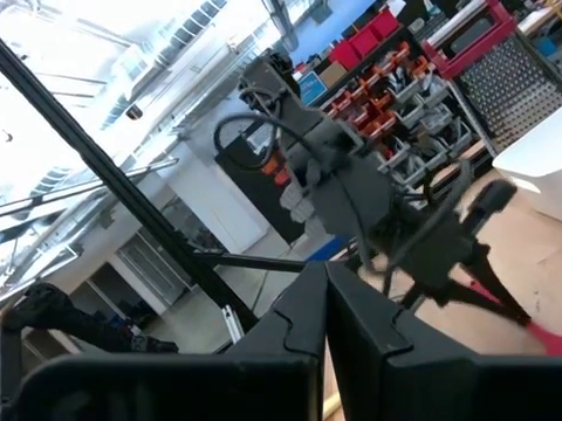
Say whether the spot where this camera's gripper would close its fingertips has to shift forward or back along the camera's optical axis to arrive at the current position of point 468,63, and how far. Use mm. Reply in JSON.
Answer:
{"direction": "forward", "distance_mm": 446}

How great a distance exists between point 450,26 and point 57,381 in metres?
0.673

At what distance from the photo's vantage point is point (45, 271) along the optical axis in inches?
188.14

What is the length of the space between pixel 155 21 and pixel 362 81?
265.2 centimetres

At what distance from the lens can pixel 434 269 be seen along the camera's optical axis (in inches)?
12.33

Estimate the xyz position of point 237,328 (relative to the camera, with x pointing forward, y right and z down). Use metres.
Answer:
(0.771, -0.090, 0.241)

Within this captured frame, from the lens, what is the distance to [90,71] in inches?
147.60

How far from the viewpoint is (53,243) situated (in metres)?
4.791

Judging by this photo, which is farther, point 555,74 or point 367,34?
point 367,34

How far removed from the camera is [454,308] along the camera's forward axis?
1.448ft

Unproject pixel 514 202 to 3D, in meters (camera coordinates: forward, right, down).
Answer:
(0.534, 0.335, -0.011)

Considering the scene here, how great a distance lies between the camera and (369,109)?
2.282 meters

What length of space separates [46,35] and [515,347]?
382.5cm

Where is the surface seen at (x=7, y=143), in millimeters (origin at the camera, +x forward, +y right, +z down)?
(3583, -2599, -640)

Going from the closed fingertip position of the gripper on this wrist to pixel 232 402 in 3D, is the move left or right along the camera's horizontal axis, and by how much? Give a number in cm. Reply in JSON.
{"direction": "left", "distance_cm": 1.6}

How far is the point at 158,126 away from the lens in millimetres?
4875

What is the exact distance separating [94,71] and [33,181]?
145.2 cm

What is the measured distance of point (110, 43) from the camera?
3.704m

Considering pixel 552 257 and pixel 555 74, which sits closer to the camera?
pixel 552 257

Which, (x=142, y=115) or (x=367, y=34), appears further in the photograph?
(x=142, y=115)

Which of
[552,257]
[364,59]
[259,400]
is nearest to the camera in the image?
[259,400]

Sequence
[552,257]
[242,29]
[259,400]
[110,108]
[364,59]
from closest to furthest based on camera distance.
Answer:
[259,400]
[552,257]
[364,59]
[110,108]
[242,29]

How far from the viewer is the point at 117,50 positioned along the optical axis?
3.815 metres

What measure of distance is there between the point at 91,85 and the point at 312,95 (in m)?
2.745

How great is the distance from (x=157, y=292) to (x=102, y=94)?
8.191 ft

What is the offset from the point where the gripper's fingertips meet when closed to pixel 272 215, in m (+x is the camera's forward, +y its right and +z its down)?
(4.400, -0.114, 0.045)

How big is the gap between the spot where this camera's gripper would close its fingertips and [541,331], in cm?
32.4
